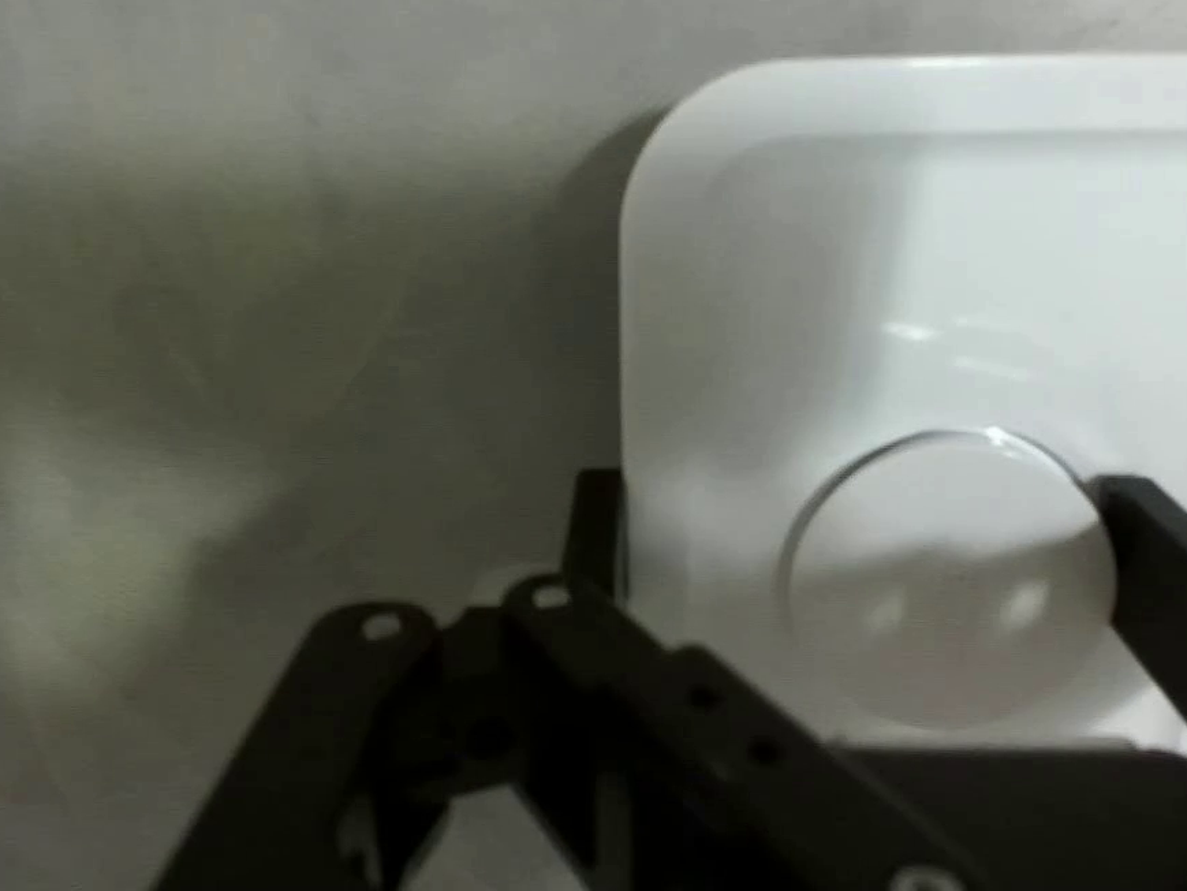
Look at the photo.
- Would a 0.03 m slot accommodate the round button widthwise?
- No.
